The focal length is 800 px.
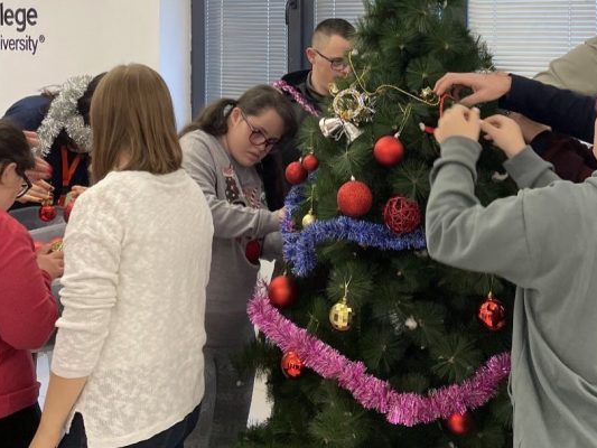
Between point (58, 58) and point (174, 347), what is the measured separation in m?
3.88

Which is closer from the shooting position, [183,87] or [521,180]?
[521,180]

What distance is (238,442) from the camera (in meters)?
2.06

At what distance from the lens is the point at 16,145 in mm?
1974

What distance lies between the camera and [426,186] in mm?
1687

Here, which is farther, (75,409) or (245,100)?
(245,100)

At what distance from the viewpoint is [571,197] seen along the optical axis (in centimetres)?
129

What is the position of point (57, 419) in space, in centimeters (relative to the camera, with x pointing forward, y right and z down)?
(174, -52, 42)

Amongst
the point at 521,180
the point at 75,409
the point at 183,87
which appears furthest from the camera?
the point at 183,87

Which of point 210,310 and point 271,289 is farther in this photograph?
point 210,310

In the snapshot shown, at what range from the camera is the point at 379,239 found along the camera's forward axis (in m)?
1.73

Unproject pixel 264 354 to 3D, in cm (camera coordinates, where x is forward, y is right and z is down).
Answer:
(204, -9, 33)

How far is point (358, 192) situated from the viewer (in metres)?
1.69

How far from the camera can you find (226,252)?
2.41 metres

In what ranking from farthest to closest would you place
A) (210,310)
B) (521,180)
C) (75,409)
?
(210,310)
(75,409)
(521,180)

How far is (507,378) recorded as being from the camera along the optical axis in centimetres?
174

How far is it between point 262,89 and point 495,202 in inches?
51.1

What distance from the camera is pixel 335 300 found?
1789 millimetres

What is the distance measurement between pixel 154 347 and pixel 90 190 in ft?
1.22

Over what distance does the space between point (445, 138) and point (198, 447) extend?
147 cm

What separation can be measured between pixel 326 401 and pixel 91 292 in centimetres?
57

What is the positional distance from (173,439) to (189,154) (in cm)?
87

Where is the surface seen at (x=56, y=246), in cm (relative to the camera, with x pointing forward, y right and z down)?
(220, -66, 6)
